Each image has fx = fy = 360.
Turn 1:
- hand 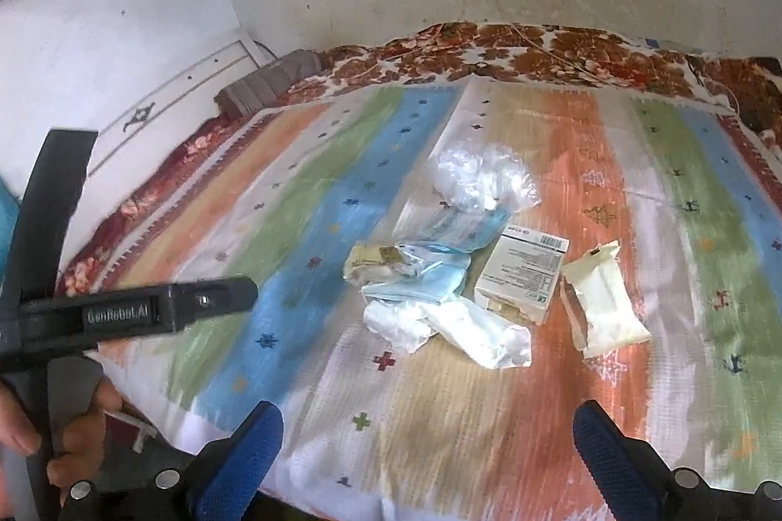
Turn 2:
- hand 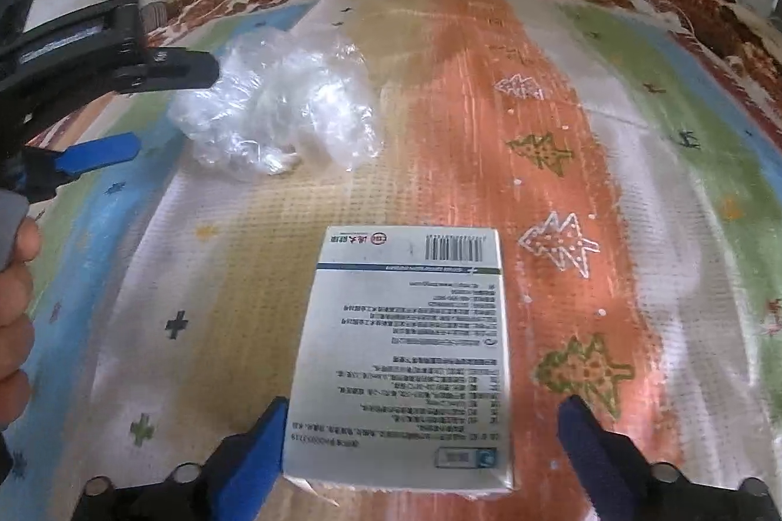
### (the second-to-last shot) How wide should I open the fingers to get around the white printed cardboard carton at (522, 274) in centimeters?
7.1 cm

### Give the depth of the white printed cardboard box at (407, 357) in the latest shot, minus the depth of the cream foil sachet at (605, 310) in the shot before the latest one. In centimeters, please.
-16.0 cm

